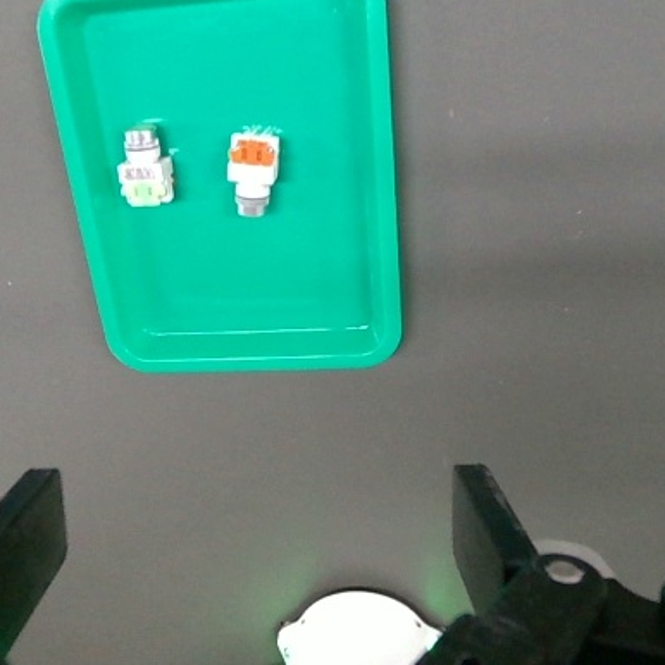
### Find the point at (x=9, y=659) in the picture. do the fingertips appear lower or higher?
In the picture, the fingertips appear higher than the point at (x=9, y=659).

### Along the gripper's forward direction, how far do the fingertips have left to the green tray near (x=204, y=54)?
About 38.1 cm, forward only.

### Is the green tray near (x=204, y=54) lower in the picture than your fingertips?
No.

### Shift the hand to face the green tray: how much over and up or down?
6.9 cm to the left and 19.1 cm up to line up with the green tray.

